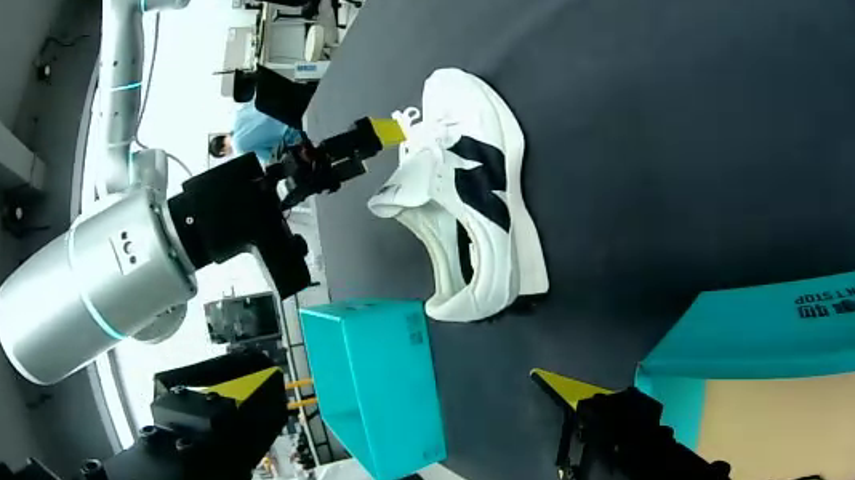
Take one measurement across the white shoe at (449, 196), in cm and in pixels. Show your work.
Real size: about 15.0 cm
Endpoints: (372, 210), (519, 184)
Size in pixels = sqrt((519 - 372)^2 + (210 - 184)^2) = 149 px
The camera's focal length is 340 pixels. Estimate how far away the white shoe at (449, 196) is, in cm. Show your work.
Depth = focal length * real size / size in pixels = 340 * 15.0 / 149 = 34.2 cm
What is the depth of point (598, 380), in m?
0.273
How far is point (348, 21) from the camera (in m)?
2.568
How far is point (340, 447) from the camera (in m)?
3.103
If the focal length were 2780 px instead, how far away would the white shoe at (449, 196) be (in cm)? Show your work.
Depth = focal length * real size / size in pixels = 2780 * 15.0 / 149 = 279.9 cm
